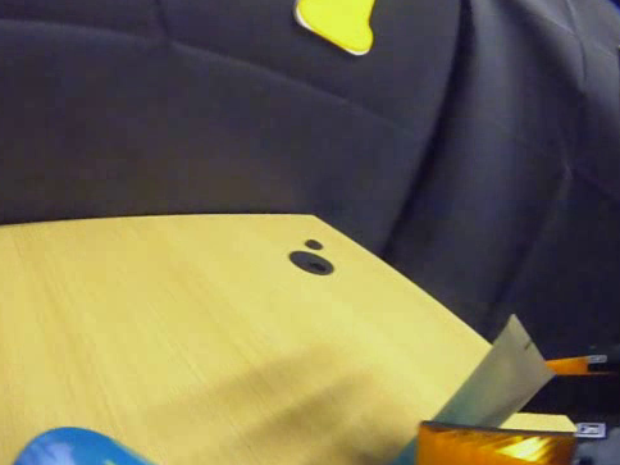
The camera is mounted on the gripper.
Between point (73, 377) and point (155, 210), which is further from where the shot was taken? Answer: Point (155, 210)
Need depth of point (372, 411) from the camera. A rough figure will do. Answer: 28 centimeters
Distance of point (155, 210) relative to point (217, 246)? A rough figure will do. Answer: 8 centimeters
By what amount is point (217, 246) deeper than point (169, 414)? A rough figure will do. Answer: 22 centimeters
